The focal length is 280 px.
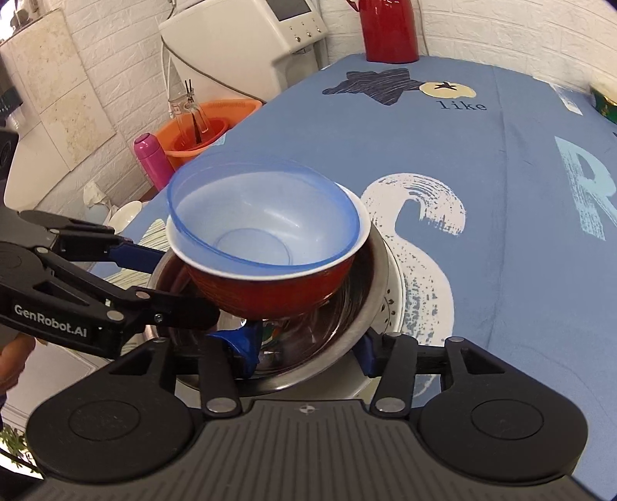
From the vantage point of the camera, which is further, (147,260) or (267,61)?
(267,61)

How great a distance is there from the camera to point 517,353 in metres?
0.148

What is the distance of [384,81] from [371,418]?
0.574 meters

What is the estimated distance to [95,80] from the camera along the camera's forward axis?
0.584m

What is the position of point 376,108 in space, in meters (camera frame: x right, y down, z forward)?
(0.105, -0.220, 0.396)

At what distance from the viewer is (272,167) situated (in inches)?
6.20

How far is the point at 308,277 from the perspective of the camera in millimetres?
103

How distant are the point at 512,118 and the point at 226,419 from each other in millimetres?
490

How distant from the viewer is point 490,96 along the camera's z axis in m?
0.383

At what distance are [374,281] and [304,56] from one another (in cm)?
81.5

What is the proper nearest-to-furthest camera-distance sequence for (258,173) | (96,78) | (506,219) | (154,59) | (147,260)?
(258,173) < (147,260) < (506,219) < (96,78) < (154,59)

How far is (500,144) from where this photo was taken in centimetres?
28.7

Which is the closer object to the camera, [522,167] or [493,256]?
[493,256]

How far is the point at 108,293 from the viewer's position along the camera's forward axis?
102 millimetres

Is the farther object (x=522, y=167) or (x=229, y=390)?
(x=522, y=167)

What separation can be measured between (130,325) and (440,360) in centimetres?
11.8

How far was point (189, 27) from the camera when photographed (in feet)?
1.920

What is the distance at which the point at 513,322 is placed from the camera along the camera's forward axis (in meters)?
0.162

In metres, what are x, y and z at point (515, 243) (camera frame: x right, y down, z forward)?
(0.177, -0.007, 0.201)

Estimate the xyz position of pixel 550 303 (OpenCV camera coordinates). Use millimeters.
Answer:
(185, 40, 160)

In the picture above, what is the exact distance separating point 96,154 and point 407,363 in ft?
3.271

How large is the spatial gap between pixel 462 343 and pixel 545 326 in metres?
0.142

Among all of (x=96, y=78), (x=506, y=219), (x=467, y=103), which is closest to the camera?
(x=506, y=219)
